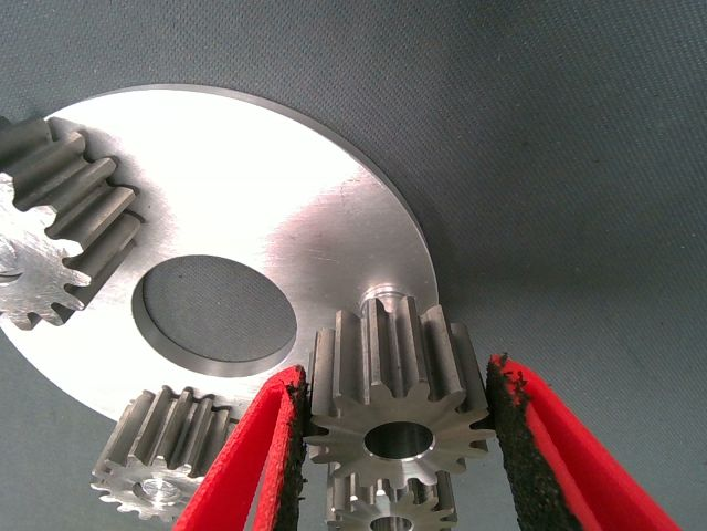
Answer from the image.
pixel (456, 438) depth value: 8.9 centimeters
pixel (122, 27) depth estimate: 9.3 centimeters
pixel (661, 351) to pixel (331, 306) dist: 11.8 centimeters
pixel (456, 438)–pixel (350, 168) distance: 6.5 centimeters
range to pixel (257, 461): 7.5 centimeters
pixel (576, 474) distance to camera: 6.5 centimeters
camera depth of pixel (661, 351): 14.8 centimeters
